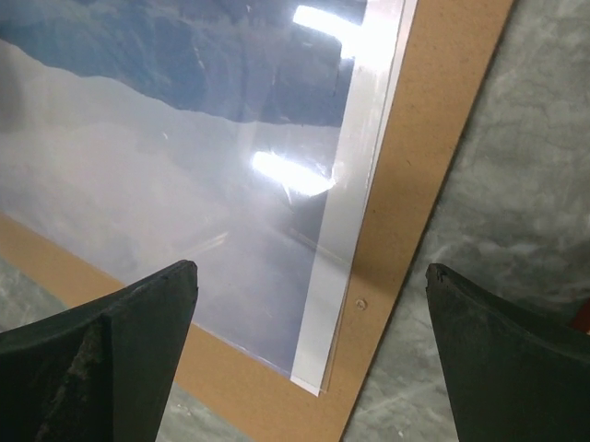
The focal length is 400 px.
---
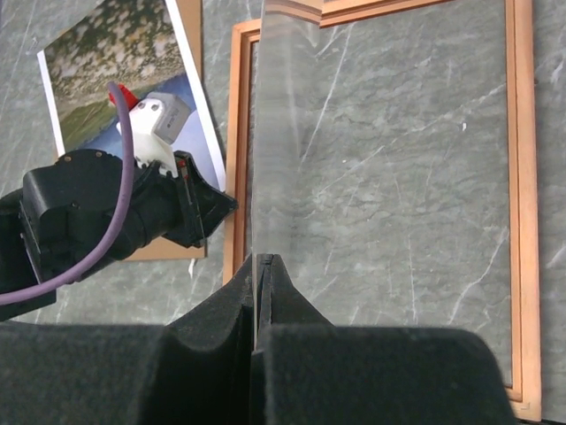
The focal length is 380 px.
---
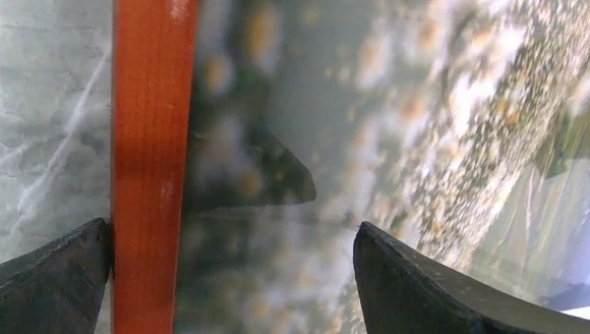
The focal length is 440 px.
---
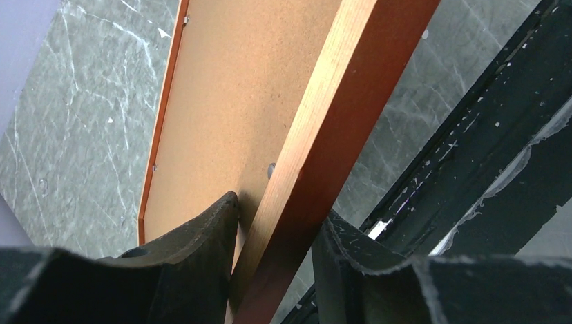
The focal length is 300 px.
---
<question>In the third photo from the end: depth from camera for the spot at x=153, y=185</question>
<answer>About 364 mm</answer>
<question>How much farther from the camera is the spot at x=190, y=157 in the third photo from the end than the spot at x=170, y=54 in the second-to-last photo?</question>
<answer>254 mm</answer>
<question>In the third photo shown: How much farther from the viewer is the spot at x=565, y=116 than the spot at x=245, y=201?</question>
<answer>About 47 mm</answer>
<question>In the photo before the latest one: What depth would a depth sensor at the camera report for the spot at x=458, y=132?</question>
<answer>About 183 mm</answer>
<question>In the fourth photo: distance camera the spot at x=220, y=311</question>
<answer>About 108 mm</answer>
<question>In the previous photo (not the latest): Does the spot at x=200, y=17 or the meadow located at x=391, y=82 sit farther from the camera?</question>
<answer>The meadow located at x=391, y=82</answer>
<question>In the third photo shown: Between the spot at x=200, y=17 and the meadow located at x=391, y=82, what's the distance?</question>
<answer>About 72 mm</answer>
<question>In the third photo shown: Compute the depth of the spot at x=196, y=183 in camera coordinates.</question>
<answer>About 148 mm</answer>
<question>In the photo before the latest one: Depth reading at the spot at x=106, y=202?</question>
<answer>About 142 mm</answer>
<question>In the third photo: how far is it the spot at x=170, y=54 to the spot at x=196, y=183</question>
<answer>About 46 mm</answer>
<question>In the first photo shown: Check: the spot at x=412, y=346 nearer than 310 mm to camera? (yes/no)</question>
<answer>Yes</answer>
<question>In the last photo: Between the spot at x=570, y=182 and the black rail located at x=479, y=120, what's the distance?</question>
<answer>About 93 mm</answer>
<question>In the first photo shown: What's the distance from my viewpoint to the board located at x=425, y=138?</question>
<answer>About 131 mm</answer>
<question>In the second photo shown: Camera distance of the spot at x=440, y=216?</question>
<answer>About 399 mm</answer>
